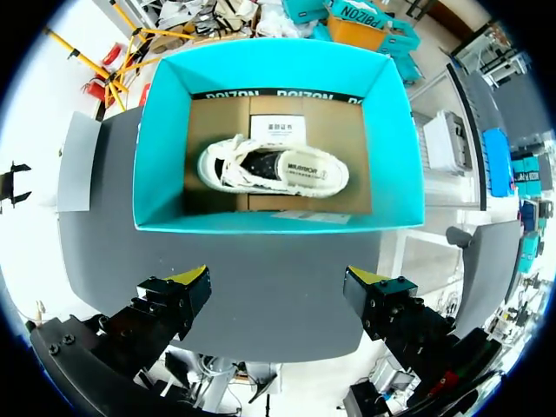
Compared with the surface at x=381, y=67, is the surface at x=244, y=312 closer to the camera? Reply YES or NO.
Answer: NO
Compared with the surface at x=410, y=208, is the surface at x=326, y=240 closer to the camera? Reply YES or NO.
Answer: NO
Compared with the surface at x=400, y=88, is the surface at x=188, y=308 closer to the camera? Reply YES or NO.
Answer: YES
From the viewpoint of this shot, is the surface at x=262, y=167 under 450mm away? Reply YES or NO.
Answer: YES
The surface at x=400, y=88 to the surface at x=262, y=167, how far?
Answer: 264mm
